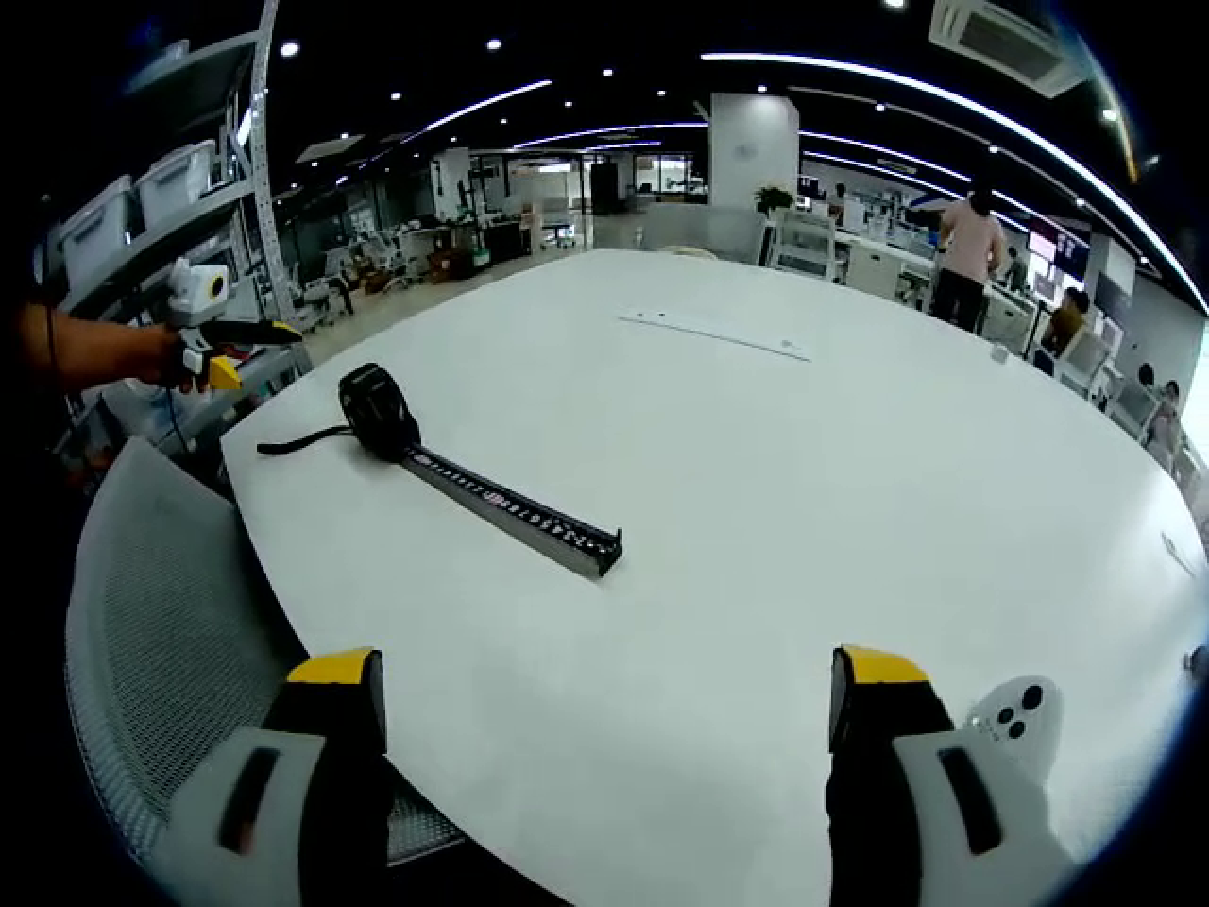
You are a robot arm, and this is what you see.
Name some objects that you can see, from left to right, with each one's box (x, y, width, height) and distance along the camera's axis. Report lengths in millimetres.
1. black tape measure: [257, 363, 365, 215]; 315 mm
2. white office chair: [540, 197, 34, 51]; 5092 mm
3. gray mesh chair: [640, 202, 125, 63]; 1064 mm
4. green potted plant: [754, 185, 39, 30]; 2820 mm
5. white office chair: [769, 212, 66, 70]; 2320 mm
6. white office chair: [846, 244, 55, 56]; 2171 mm

